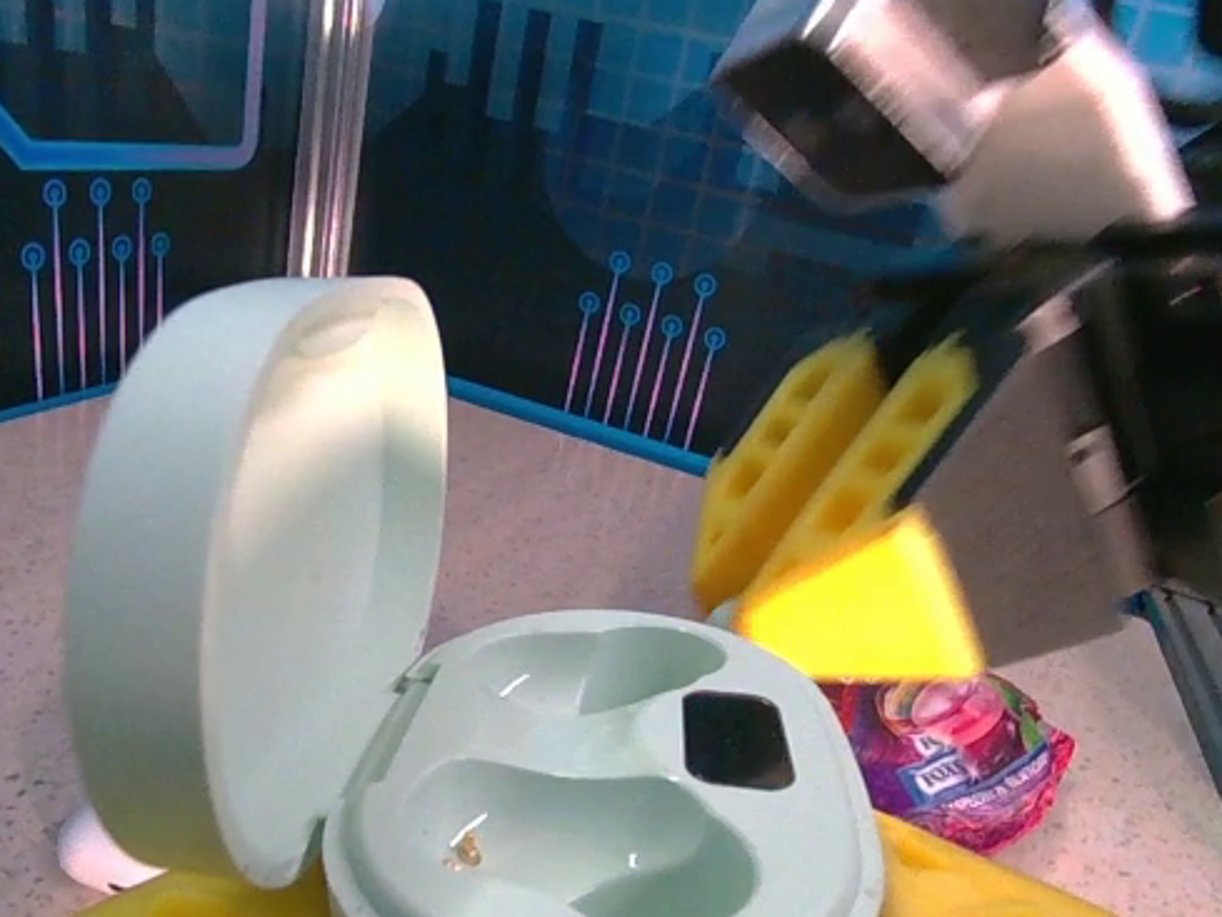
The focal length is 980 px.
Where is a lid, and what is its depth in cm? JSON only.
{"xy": [261, 498], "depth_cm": 7.5}
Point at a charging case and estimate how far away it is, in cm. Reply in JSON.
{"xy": [588, 828], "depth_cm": 7.4}
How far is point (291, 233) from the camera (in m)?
0.849
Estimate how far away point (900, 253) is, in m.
0.715
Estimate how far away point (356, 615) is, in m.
0.100
